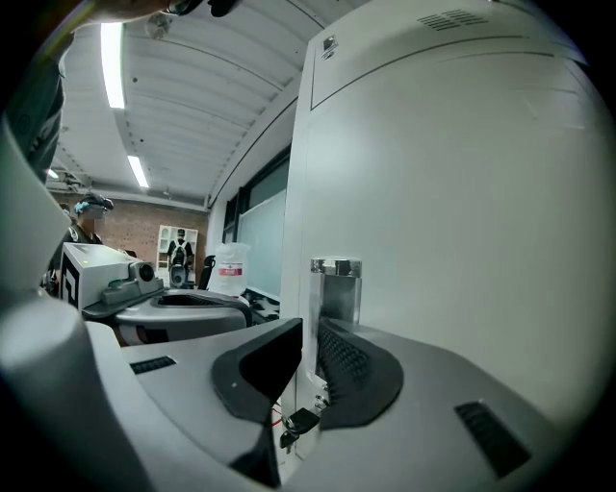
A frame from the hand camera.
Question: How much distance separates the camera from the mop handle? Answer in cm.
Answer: no mop handle in view

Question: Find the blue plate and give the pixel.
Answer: not in frame

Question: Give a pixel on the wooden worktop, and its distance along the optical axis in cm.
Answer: not in the image

